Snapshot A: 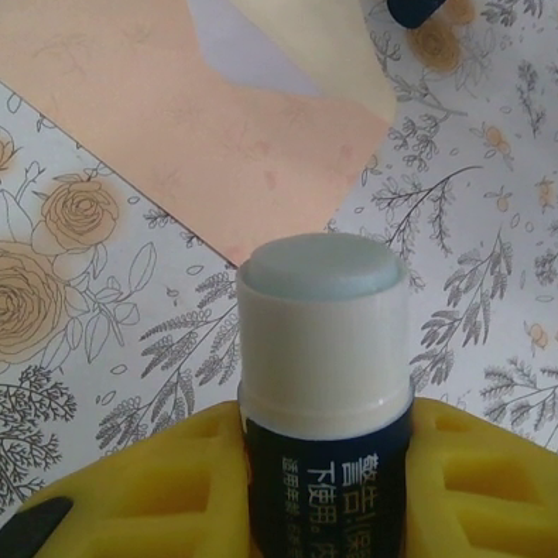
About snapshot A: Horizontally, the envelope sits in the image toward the left.
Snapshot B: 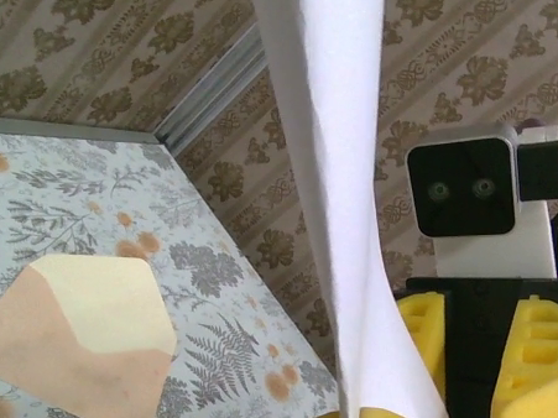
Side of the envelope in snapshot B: left.
